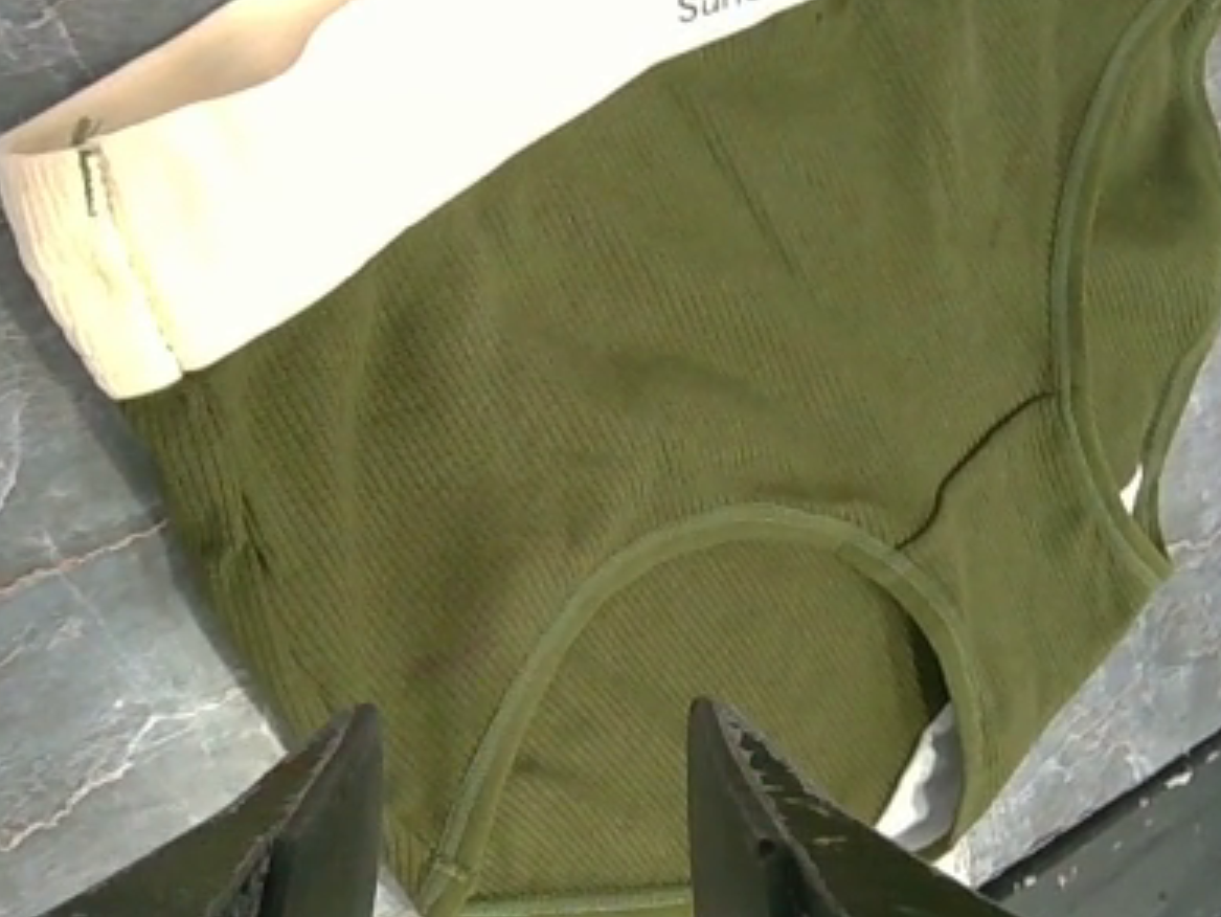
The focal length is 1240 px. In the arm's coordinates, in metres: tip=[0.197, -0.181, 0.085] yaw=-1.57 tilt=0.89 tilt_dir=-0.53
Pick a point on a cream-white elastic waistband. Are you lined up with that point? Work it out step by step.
Cream-white elastic waistband: pixel (196, 199)
Going straight down, the gripper lands at: (309, 638)
Gap right in the picture ≈ -0.023 m
Gap up in the picture ≈ 0.068 m
Picture right, in the arm's axes = (cos(yaw), sin(yaw)) = (cos(-1.57), sin(-1.57)) = (0.001, -1.000)
Picture up, in the arm's axes = (-sin(yaw), cos(yaw)) = (1.000, 0.001)
Move = gap right × picture right + gap up × picture up = -0.023 × (0.001, -1.000) + 0.068 × (1.000, 0.001) = (0.068, 0.023) m
New position = tip + move = (0.197, -0.181) + (0.068, 0.023) = (0.265, -0.158) m
Length of the move = √(0.068² + 0.023²) = 0.072 m
Lined up (within 0.02 m)? 0.072 ≥ 0.02, so no
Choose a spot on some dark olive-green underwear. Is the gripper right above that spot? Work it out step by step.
Dark olive-green underwear: pixel (761, 403)
Going straight down, the gripper lands at: (309, 638)
Gap right in the picture ≈ 0.101 m
Gap up in the picture ≈ 0.039 m
Picture right, in the arm's axes = (cos(yaw), sin(yaw)) = (cos(-1.57), sin(-1.57)) = (0.001, -1.000)
Picture up, in the arm's axes = (-sin(yaw), cos(yaw)) = (1.000, 0.001)
Move = gap right × picture right + gap up × picture up = 0.101 × (0.001, -1.000) + 0.039 × (1.000, 0.001) = (0.039, -0.101) m
New position = tip + move = (0.197, -0.181) + (0.039, -0.101) = (0.236, -0.282) m
Length of the move = √(0.039² + (-0.101)²) = 0.108 m
Lined up (within 0.02 m)? 0.108 ≥ 0.02, so no
